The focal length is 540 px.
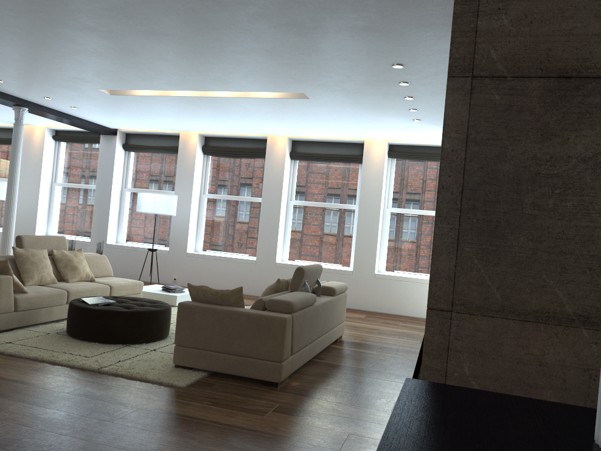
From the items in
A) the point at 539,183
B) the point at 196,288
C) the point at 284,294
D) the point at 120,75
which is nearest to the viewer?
the point at 539,183

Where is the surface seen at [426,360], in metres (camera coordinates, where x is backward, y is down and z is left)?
(-2.32, 0.58, -0.54)

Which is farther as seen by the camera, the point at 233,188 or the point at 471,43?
the point at 233,188

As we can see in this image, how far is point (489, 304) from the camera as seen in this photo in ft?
7.41

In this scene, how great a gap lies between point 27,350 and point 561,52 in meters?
4.71

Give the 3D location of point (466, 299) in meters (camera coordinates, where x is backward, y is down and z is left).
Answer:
(-2.28, 0.31, -0.70)

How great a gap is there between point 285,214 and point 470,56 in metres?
8.04

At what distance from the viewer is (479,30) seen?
7.56 ft

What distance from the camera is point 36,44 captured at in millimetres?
5674

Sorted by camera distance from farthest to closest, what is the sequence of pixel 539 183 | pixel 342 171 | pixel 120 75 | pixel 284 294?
pixel 342 171, pixel 120 75, pixel 284 294, pixel 539 183

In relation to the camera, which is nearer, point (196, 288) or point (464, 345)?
point (464, 345)

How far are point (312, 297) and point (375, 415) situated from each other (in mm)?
1469

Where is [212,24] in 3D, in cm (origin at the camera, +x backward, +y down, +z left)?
(-463, -172, 75)

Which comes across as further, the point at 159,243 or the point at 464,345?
the point at 159,243

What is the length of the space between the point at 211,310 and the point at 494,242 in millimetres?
2894

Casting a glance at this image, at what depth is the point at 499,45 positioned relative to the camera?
7.49 feet

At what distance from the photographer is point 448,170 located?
2.32m

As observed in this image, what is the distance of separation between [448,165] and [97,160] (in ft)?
34.8

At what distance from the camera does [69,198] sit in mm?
11725

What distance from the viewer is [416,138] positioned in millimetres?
8925

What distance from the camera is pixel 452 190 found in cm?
232

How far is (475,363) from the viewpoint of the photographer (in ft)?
7.43

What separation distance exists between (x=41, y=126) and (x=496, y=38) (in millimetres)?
11378
